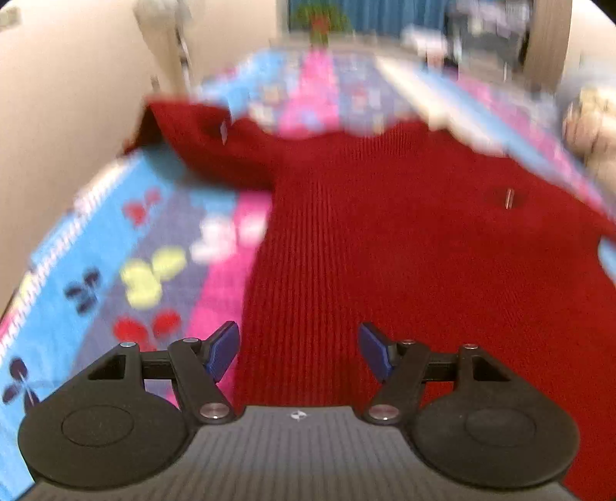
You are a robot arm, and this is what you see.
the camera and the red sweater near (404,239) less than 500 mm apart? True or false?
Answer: True.
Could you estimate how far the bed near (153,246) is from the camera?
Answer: About 10.6 in.
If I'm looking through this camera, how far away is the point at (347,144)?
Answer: About 15.0 in.
